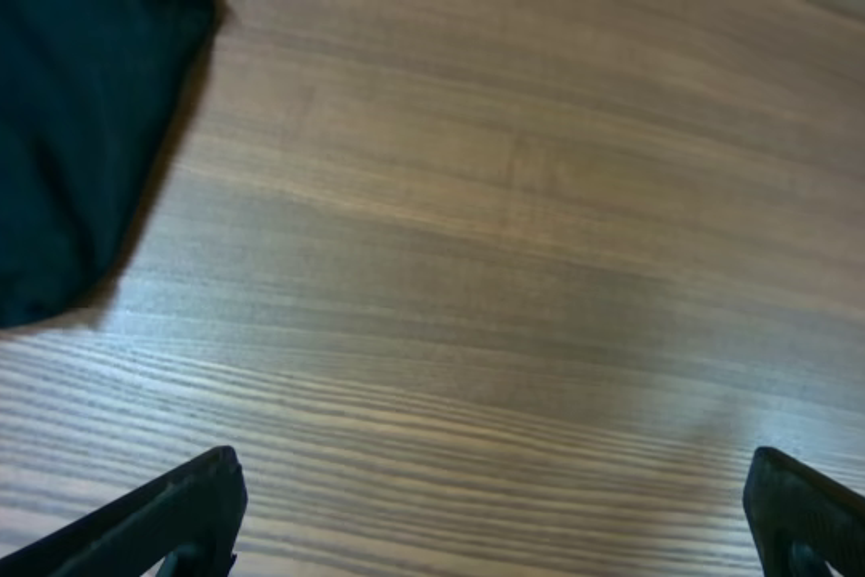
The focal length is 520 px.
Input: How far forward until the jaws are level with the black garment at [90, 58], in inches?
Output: about 11.7 inches
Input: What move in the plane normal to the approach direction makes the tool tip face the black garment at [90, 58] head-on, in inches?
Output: 10.6 inches to the left, 2.4 inches up
